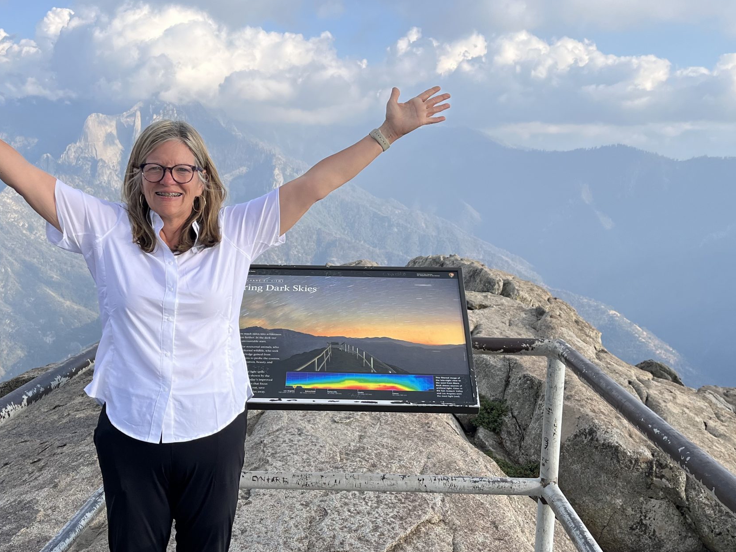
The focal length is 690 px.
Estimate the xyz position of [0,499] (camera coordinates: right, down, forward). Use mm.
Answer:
(-3426, 2086, 6208)

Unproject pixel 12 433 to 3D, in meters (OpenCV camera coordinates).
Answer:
(-4.29, 1.90, 8.04)

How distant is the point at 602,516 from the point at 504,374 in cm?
262

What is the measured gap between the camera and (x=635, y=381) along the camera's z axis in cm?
1174

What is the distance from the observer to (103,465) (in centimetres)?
303

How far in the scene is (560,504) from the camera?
13.3ft

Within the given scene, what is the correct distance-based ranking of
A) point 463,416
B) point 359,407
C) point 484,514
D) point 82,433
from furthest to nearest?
point 463,416 → point 82,433 → point 484,514 → point 359,407

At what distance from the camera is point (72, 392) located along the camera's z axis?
9219 mm

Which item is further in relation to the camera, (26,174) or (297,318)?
(297,318)

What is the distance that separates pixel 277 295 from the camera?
5.30m

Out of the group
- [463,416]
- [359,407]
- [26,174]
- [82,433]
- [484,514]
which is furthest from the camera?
[463,416]

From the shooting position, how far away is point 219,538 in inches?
126

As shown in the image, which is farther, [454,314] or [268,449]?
[268,449]

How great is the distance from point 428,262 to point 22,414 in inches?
524

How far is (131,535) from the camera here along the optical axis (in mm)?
3041

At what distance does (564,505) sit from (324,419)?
3763mm

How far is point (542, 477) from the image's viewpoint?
4.35 m

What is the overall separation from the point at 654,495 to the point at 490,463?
6.38 ft

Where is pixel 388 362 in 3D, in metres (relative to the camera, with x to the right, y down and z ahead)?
(0.14, 0.61, 4.82)

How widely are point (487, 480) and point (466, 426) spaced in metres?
5.35

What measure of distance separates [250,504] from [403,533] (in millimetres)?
1314

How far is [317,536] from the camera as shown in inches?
207
